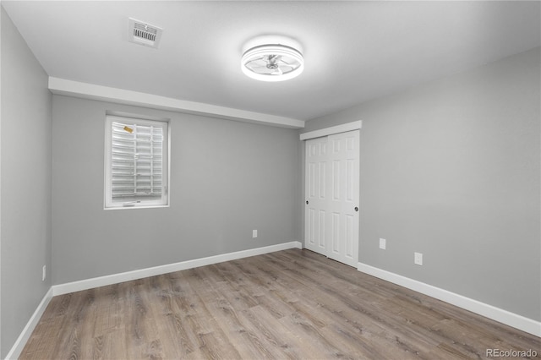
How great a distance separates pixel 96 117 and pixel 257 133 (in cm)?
230

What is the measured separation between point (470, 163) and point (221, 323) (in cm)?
285

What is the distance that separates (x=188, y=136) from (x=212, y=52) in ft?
5.75

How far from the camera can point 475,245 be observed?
2490 mm

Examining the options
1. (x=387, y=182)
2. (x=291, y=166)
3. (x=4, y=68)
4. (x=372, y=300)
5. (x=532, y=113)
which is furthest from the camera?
(x=291, y=166)

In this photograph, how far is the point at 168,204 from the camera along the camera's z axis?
11.9 ft

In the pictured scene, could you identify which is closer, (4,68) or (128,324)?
(4,68)

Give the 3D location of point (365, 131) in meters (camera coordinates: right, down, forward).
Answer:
(1.34, -0.68, 3.59)

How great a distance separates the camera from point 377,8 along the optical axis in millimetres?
1637

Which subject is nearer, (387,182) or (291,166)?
(387,182)

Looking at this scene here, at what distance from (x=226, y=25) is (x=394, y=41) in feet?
4.30

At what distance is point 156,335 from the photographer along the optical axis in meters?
2.12

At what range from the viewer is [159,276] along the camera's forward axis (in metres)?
3.42

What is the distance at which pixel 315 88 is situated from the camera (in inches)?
120

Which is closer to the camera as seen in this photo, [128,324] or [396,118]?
[128,324]

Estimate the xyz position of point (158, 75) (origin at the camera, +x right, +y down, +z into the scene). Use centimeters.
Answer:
(-118, -110, 268)

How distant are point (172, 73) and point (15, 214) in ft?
5.78

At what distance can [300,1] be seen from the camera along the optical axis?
158 centimetres

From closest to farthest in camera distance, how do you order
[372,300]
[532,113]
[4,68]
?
1. [4,68]
2. [532,113]
3. [372,300]

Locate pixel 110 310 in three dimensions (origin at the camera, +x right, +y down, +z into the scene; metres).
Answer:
(-1.58, 1.29, 2.52)

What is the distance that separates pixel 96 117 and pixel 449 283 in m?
4.42

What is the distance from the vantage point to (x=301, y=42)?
80.2 inches

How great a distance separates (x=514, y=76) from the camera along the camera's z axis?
7.40 ft
